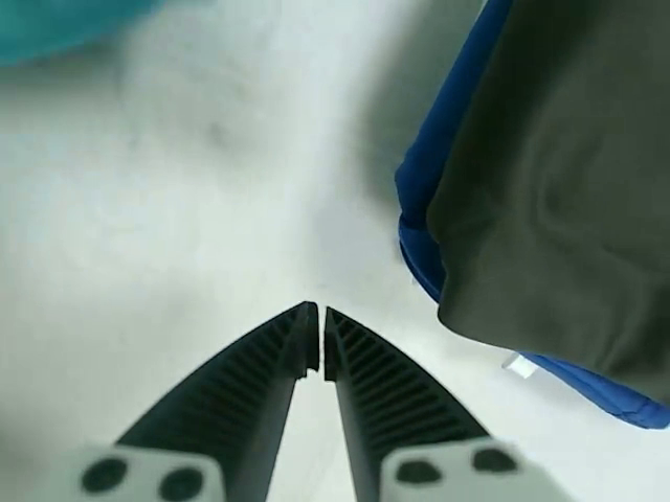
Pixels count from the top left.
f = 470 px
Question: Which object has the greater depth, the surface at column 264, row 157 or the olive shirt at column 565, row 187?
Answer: the surface at column 264, row 157

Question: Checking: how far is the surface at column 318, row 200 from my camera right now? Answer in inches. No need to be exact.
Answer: It's 7 inches away.

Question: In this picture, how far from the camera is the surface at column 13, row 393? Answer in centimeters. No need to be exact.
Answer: Around 19 centimeters.

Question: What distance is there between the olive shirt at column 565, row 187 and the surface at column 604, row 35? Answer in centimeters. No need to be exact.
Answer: Approximately 4 centimeters.

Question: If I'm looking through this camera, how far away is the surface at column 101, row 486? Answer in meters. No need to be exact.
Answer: The surface at column 101, row 486 sits about 0.07 meters away.

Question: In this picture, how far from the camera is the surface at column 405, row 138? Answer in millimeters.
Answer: The depth is 170 millimeters.

